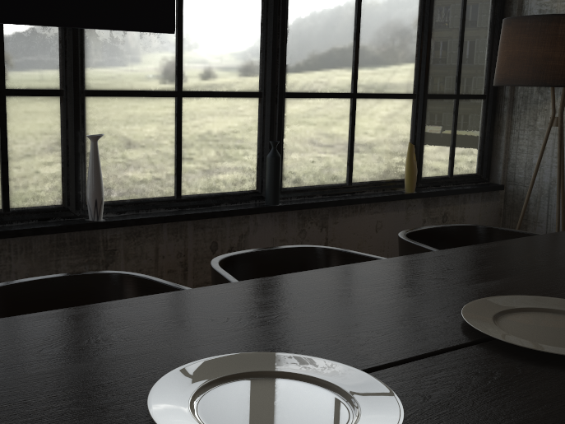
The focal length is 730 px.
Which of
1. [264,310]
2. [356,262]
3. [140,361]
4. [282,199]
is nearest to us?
[140,361]

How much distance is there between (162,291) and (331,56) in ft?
7.33

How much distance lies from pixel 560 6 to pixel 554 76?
39.5 inches

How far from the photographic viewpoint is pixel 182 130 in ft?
12.3

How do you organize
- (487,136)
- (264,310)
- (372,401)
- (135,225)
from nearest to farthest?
(372,401) → (264,310) → (135,225) → (487,136)

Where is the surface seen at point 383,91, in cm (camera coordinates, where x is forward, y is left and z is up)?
(454, -62, 74)

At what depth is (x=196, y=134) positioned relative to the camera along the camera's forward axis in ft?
12.5

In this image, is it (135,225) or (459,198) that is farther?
(459,198)

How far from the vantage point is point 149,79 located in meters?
3.59

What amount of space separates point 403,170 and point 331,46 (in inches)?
39.2

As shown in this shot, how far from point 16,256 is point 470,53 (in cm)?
325

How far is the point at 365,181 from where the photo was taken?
4576mm

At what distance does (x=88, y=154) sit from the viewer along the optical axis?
3.46 meters

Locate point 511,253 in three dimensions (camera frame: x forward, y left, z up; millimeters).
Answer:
(3050, -935, -172)

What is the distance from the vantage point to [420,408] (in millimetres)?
1565

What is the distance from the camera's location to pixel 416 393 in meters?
1.64

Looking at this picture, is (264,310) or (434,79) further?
(434,79)

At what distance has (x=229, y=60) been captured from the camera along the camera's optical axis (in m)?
3.85

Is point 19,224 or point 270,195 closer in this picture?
point 19,224

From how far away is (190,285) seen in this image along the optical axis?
12.5 feet

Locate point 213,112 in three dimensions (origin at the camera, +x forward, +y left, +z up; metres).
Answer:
(3.84, 0.37, 0.53)

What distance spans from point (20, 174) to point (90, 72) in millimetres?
585

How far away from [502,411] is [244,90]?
2.68 m
